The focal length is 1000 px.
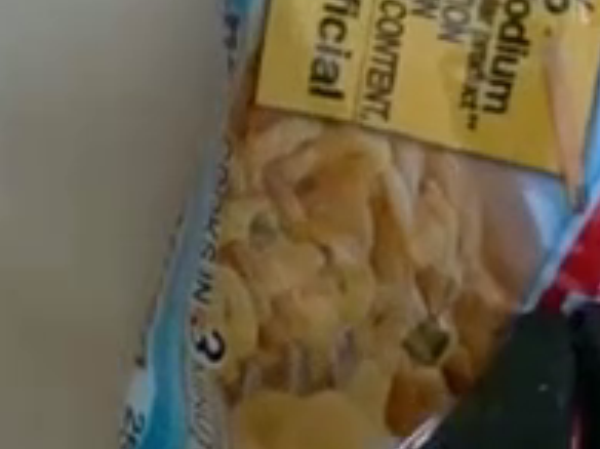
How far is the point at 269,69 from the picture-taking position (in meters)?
0.10

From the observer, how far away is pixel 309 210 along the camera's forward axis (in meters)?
0.10

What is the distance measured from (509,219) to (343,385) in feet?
0.08

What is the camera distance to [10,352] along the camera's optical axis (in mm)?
134

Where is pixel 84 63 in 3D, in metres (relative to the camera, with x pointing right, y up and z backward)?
(-0.026, 0.020, -0.131)

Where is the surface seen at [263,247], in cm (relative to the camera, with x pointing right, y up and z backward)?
(-0.3, -0.2, -10.5)

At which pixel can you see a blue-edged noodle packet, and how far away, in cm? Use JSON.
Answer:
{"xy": [404, 204], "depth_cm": 10.4}

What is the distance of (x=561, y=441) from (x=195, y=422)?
4.6 cm

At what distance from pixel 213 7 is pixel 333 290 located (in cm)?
4.7

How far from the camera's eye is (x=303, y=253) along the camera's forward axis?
105 millimetres

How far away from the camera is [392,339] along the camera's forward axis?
10.4 centimetres

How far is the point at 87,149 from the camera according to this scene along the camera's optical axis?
0.435ft

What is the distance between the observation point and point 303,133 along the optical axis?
0.343 feet

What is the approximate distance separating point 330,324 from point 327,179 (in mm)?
15

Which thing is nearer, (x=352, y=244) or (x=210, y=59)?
(x=352, y=244)

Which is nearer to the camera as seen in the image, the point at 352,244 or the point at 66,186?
the point at 352,244

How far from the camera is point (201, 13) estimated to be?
5.22 inches
